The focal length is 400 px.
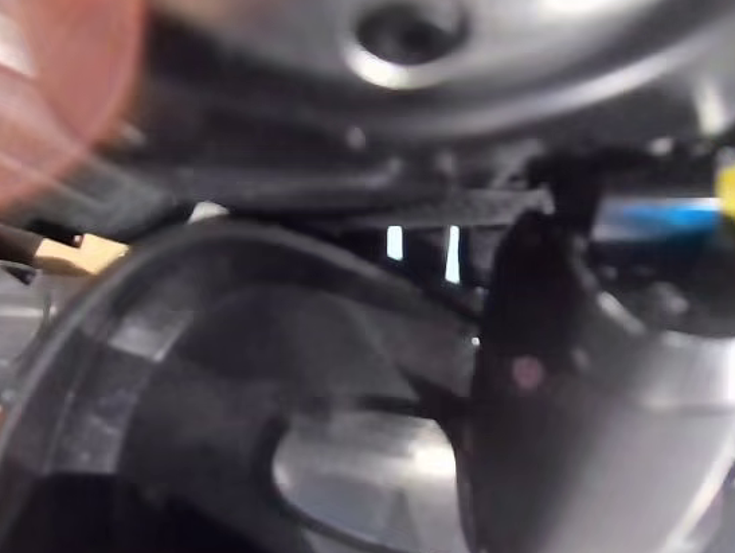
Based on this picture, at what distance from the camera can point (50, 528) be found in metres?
0.070

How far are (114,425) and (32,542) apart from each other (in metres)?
0.022

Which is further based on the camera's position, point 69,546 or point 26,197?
point 26,197

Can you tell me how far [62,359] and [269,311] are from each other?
0.113 feet

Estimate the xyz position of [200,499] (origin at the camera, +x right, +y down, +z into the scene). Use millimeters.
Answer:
(-35, 47, 83)

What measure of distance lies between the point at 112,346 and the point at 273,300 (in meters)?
0.030

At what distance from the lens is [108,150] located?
0.067 metres

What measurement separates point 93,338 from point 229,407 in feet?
0.091

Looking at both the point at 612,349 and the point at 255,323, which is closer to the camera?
the point at 612,349

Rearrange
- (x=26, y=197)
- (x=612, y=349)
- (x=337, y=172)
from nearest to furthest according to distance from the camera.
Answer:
1. (x=612, y=349)
2. (x=337, y=172)
3. (x=26, y=197)

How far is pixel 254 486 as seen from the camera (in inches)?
3.36

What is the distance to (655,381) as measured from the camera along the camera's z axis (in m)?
0.041

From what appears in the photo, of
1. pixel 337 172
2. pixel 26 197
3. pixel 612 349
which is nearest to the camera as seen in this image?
pixel 612 349

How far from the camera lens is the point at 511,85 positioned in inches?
1.93

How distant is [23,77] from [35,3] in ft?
0.229

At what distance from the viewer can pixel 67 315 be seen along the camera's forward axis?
67mm

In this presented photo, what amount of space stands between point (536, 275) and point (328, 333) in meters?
0.045

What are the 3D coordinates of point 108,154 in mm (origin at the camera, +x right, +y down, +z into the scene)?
(-40, -19, 66)

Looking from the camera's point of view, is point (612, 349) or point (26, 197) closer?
point (612, 349)

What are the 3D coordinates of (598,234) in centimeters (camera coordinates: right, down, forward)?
(2.9, -0.5, 5.0)

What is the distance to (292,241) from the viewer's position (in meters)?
0.078

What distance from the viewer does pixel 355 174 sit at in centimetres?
6.5

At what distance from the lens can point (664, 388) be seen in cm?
4.0
